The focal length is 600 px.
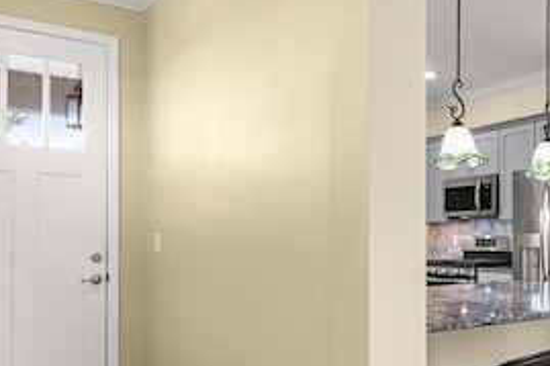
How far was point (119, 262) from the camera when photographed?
4096mm

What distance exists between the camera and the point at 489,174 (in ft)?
19.0

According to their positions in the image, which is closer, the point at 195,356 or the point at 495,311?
the point at 495,311

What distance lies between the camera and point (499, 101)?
19.8ft

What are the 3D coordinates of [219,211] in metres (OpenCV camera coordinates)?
(-0.24, 0.14, 2.96)

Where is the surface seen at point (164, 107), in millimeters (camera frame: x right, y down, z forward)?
(-615, -437, 3809)

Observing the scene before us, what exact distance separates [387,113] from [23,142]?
287cm

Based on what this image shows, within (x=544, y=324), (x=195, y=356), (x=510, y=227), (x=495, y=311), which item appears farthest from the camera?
(x=510, y=227)

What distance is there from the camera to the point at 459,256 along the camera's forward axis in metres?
6.34

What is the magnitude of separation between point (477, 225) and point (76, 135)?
3.96m

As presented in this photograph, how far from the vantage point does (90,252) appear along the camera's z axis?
13.3 ft

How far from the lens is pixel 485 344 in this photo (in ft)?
7.99

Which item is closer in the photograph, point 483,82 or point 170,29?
point 170,29

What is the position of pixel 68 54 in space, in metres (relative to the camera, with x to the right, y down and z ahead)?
(-1.21, -0.77, 4.08)

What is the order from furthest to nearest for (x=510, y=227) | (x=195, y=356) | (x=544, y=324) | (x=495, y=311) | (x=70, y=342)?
(x=510, y=227) → (x=70, y=342) → (x=195, y=356) → (x=544, y=324) → (x=495, y=311)

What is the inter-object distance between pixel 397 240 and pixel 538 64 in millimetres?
4369

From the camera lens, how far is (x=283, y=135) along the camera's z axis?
2391 mm

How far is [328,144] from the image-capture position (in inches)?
81.4

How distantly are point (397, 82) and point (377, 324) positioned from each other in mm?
695

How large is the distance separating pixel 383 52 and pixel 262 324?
4.25 feet

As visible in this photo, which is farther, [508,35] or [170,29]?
[508,35]

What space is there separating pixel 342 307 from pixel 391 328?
0.18 m

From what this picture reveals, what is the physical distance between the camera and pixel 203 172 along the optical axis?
3169 mm
